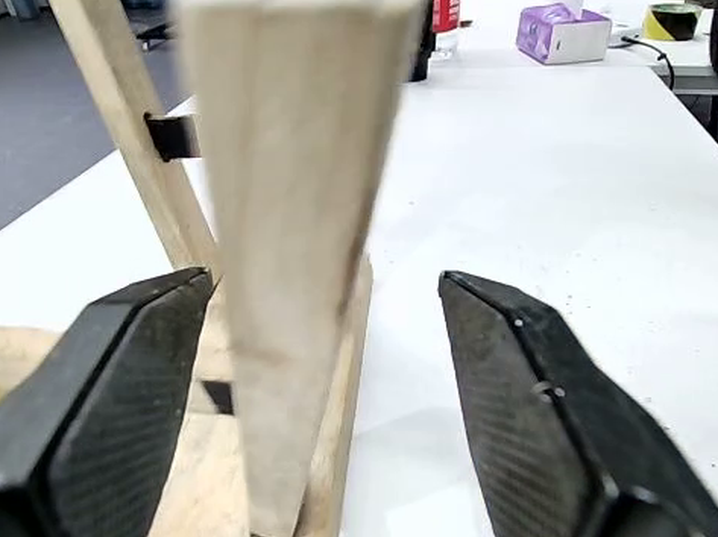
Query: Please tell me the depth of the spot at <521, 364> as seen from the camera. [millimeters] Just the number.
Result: 66
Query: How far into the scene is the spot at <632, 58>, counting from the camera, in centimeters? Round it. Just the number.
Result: 81
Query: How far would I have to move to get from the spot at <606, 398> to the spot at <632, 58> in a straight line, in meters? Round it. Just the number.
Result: 0.95
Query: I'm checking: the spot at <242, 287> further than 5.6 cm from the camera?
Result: Yes
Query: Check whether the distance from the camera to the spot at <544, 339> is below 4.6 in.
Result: Yes
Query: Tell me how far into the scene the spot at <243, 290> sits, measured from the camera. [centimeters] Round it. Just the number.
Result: 8
